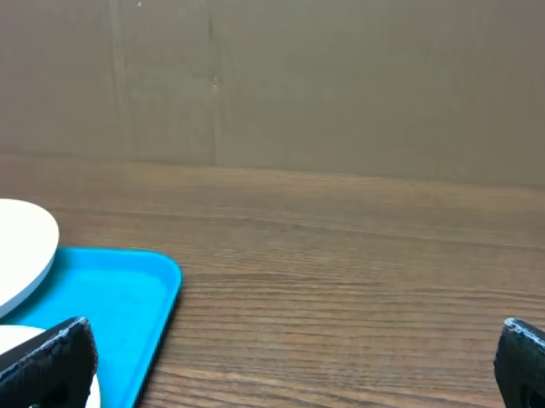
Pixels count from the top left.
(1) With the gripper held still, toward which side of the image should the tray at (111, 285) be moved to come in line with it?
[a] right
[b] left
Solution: [a] right
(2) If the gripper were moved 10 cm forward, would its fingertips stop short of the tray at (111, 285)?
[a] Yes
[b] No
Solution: [a] Yes
